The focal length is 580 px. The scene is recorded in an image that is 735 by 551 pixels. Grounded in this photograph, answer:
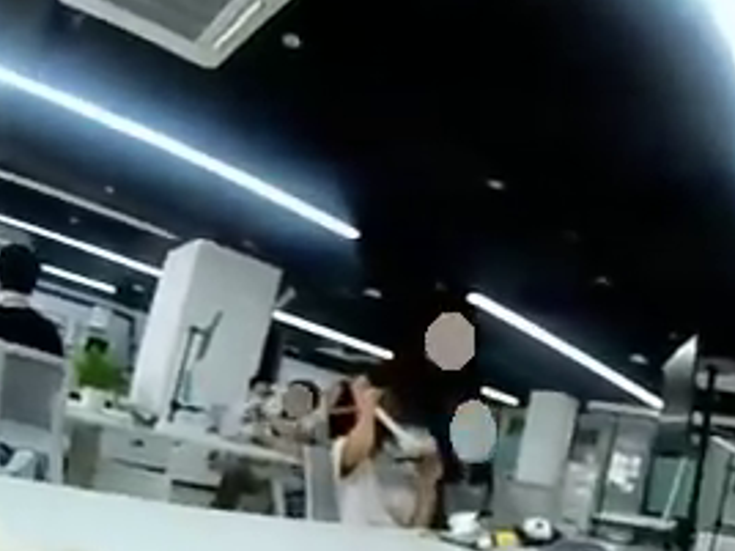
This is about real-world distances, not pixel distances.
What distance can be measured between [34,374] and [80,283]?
4389 mm

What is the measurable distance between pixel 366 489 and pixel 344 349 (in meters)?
4.00

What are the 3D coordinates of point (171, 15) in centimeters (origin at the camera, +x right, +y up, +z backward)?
(-88.1, 116.4, -227.0)

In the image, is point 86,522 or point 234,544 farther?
point 234,544

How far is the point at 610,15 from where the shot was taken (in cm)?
200.2

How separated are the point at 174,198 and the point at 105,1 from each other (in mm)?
2701

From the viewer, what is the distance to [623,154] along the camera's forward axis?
108.84 inches

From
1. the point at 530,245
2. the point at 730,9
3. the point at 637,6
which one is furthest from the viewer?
the point at 530,245

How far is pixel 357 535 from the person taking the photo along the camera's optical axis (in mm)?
1173

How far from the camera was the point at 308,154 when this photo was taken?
3.65 metres

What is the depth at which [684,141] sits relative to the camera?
2490 millimetres

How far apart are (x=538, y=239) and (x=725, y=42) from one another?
7.314ft

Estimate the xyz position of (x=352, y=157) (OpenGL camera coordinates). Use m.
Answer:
(-0.107, 0.732, -3.557)

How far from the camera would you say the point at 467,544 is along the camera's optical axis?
1279 millimetres

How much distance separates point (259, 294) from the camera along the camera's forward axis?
18.345 feet

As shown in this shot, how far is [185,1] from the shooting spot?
2.18m

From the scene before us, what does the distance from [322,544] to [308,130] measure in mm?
2777

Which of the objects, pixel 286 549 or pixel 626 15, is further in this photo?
pixel 626 15

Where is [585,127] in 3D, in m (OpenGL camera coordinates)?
(1.043, 0.776, -2.696)

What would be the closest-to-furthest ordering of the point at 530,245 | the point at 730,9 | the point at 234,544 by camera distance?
the point at 234,544 → the point at 730,9 → the point at 530,245

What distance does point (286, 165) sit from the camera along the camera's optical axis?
151.54 inches

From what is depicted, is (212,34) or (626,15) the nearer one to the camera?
(626,15)

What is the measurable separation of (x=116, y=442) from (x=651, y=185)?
9.821ft
